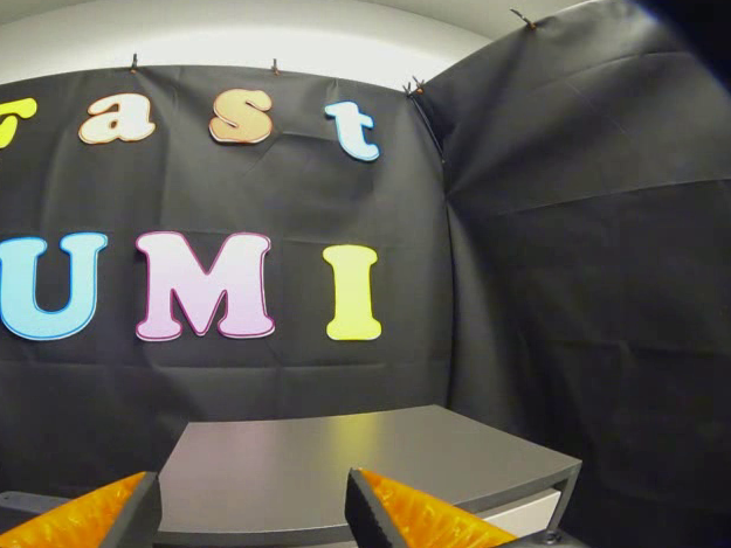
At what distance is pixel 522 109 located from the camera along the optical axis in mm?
985

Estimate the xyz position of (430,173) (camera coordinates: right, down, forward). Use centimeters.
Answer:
(25.2, -41.4, 133.9)

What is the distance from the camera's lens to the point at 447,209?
1.30 metres

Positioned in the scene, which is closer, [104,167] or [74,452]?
[74,452]

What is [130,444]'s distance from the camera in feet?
2.34

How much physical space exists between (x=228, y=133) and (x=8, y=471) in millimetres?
1318

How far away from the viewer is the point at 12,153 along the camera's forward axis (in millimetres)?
757

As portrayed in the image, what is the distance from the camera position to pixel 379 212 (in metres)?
1.20

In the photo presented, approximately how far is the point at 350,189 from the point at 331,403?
2.403 ft

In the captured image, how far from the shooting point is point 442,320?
3.768 ft

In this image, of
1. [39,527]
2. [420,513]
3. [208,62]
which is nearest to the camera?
[39,527]

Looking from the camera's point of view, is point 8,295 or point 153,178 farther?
point 153,178

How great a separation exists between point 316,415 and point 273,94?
1202 mm

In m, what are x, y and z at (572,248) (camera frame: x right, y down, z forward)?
(0.523, -0.091, 0.855)

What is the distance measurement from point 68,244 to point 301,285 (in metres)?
0.65

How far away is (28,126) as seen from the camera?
79.8 centimetres

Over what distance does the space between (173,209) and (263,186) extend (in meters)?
0.27

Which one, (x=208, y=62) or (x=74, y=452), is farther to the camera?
(x=208, y=62)

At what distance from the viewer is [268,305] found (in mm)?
968

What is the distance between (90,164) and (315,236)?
71.0cm

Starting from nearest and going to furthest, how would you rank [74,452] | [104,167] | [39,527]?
[39,527], [74,452], [104,167]

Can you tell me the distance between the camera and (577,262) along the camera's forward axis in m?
0.84

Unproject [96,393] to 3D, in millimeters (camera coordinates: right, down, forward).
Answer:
(-638, 322, 714)
